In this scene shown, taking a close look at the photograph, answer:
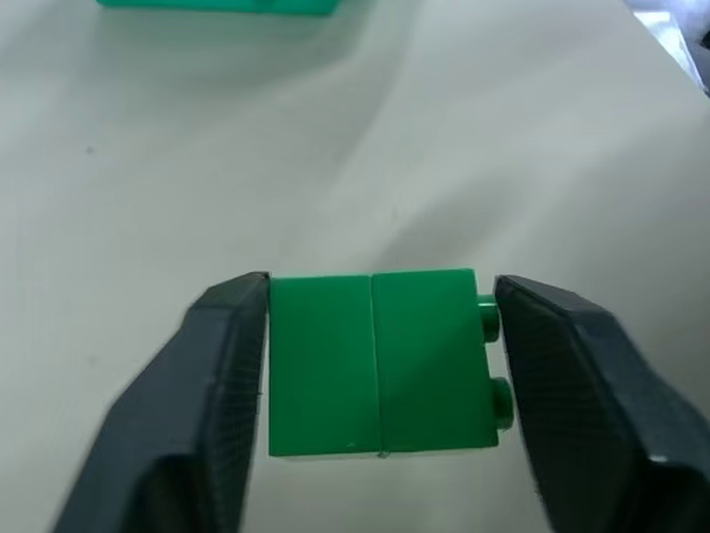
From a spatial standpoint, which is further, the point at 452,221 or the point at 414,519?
the point at 452,221

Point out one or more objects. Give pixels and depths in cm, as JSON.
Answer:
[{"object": "green block", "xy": [381, 363], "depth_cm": 9.5}]

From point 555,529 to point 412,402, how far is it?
28mm

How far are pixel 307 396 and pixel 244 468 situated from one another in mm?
21

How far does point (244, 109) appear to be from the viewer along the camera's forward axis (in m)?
0.25

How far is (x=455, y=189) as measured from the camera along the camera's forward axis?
0.20 m

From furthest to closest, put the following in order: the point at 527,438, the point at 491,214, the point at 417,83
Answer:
the point at 417,83, the point at 491,214, the point at 527,438

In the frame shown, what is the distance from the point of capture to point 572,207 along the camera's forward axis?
189mm

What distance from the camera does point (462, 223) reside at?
189 millimetres

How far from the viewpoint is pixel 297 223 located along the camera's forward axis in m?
0.20

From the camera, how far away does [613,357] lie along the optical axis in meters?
0.07

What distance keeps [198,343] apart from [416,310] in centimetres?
4.2

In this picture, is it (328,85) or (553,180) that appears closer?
(553,180)

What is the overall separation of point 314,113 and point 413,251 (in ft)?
0.30

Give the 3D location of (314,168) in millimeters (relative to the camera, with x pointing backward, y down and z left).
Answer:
(-217, -39, 16)

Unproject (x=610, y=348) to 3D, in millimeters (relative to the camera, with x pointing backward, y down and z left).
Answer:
(-70, 10, -32)

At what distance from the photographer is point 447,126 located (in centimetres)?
22.4

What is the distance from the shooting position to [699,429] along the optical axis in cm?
6.2
